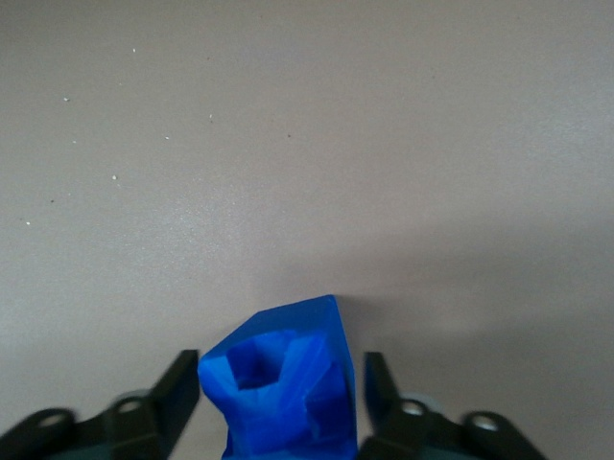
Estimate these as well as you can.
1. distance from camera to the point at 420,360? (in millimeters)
The camera is 196 mm from the point at 420,360.
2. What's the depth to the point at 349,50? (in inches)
It's 8.1 in away.
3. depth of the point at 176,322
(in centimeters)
The depth is 21.1 cm.
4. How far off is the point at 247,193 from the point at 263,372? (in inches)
That's roughly 4.3 in.
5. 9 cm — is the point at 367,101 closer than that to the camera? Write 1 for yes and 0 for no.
0
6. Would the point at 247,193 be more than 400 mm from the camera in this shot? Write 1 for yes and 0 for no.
0
